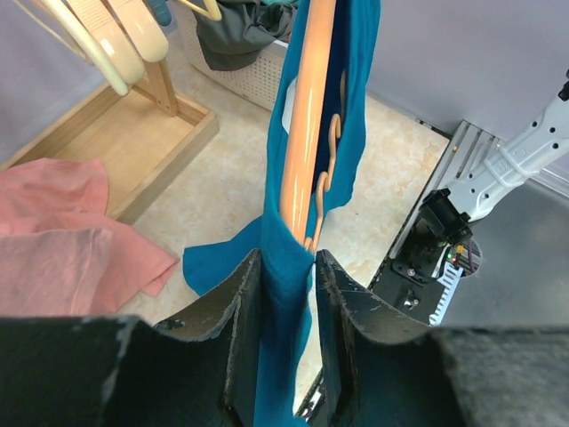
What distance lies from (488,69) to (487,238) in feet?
1.080

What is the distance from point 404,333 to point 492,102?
811 millimetres

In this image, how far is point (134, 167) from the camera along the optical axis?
0.679 metres

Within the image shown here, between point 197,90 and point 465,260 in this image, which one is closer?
point 465,260

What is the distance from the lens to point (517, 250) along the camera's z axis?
66.4 centimetres

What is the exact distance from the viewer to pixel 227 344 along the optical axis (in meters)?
0.070

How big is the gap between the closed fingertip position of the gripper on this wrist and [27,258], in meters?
0.268

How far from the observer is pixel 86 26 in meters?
0.256

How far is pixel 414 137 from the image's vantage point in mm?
767

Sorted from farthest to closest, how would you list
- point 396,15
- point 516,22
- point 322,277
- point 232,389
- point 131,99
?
point 131,99
point 396,15
point 516,22
point 322,277
point 232,389

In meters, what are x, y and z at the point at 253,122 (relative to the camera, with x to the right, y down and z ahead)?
(-0.076, -0.199, 0.752)

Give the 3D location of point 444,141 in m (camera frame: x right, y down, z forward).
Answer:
(0.347, -0.160, 0.768)

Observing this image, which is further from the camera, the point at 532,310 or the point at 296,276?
the point at 532,310

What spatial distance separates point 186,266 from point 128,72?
1.254 feet

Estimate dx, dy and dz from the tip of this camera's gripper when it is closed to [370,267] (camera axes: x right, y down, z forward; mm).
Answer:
(147, 78, 485)

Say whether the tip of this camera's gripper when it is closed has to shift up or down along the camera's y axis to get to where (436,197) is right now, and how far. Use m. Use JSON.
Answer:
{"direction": "up", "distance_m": 0.044}

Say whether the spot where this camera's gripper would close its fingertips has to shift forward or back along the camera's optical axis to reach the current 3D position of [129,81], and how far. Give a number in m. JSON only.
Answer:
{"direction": "forward", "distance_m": 0.136}

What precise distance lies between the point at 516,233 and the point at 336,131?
62.1 cm

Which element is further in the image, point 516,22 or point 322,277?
point 516,22

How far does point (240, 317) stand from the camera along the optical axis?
87 mm

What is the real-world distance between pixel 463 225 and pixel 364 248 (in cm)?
18.5

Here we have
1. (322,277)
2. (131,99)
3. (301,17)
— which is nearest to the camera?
(322,277)

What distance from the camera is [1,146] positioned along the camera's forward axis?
0.683 meters

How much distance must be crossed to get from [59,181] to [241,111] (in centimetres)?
37.8

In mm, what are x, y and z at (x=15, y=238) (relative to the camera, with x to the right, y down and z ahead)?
(-219, 20, 275)

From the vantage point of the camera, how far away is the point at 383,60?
77.3cm

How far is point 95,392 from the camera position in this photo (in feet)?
0.105
